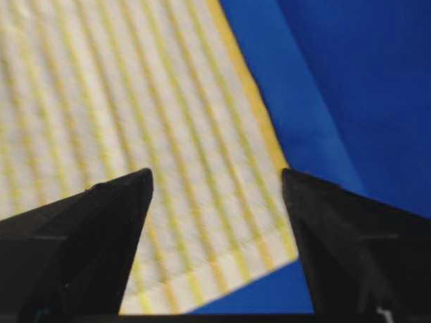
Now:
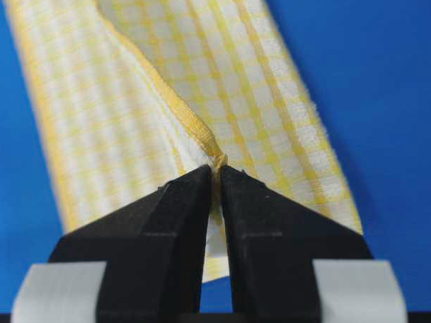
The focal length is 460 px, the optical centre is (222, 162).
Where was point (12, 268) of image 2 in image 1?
out of view
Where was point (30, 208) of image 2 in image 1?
out of view
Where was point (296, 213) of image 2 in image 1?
on the gripper
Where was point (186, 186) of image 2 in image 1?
on the gripper
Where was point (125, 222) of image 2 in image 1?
on the gripper
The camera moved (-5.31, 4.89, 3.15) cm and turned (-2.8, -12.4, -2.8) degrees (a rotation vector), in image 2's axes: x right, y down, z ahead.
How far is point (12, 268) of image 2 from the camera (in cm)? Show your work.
Match in image 1: out of view, so can't triangulate
Depth by eye ~ 25.5 cm
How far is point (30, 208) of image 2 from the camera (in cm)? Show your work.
Match in image 1: out of view, so can't triangulate
Depth by eye ~ 26.2 cm
